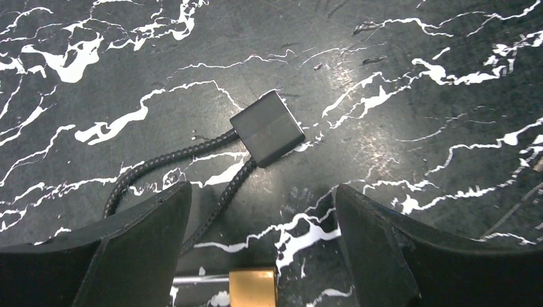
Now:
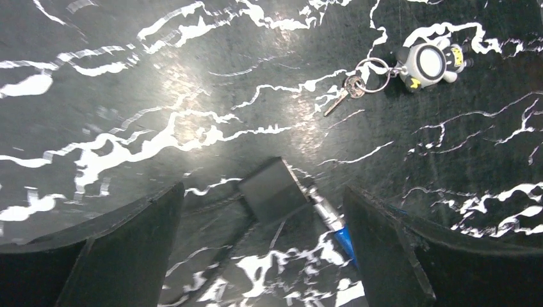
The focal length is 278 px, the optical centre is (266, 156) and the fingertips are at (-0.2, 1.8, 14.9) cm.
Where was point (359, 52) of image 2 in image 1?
out of view
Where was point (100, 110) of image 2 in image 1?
[292, 191]
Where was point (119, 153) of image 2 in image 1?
[313, 232]
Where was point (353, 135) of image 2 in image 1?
out of view
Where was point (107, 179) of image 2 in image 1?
[302, 260]
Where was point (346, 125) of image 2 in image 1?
out of view
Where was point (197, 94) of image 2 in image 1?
[386, 164]
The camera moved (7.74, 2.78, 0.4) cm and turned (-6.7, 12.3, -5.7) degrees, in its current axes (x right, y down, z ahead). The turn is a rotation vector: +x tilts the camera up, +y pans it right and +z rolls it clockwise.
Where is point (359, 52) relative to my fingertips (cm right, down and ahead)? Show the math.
In image 1: out of view, so can't triangulate
Depth by eye ~ 18.2 cm
Right of the camera = (x - centre x) * depth / focal length = (359 - 266) * 18.2 / 278 = 6.1 cm
Down from the camera = (y - centre y) * depth / focal length = (52 - 156) * 18.2 / 278 = -6.8 cm
From the fingertips = (right, down, depth) - fingertips = (6.1, -6.8, 18.2) - (-0.2, 1.8, 14.9) = (6.3, -8.6, 3.3) cm
If I closed now, would that point be between the fingertips? no
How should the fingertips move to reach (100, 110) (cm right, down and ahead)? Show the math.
In image 1: (292, 191)
Lens distortion: small
Without the rotation = (292, 191) rotated by (6.7, -12.3, 5.7) degrees = (230, 158)
Parallax in x = 230 - 100 = 130 px
Pixels from centre = 230 - 266 = -36 px
Depth = (focal length * move right - pixels from centre * move ahead) / parallax = (278 * 7.74 - (-36) * 0.4) / 130 = (2151.72 - (-14.4)) / 130 = 2166.12 / 130 = 16.7 cm
Right of the camera = (x - centre x) * depth / focal length = (100 - 266) * 16.7 / 278 = -10.0 cm
Down from the camera = (y - centre y) * depth / focal length = (110 - 156) * 16.7 / 278 = -2.8 cm
From the fingertips = (right, down, depth) - fingertips = (-10.0, -2.8, 16.7) - (-0.2, 1.8, 14.9) = (-9.8, -4.6, 1.8) cm
If I closed now, would that point be between the fingertips? no
